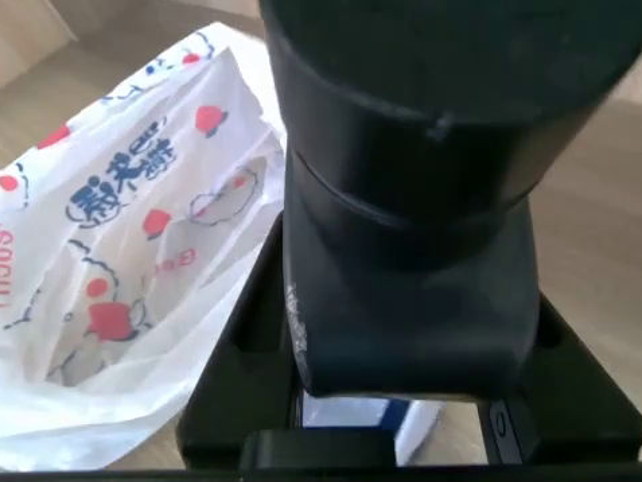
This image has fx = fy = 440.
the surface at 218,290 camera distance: 347mm.
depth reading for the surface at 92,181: 342mm.
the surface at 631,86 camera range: 350mm.
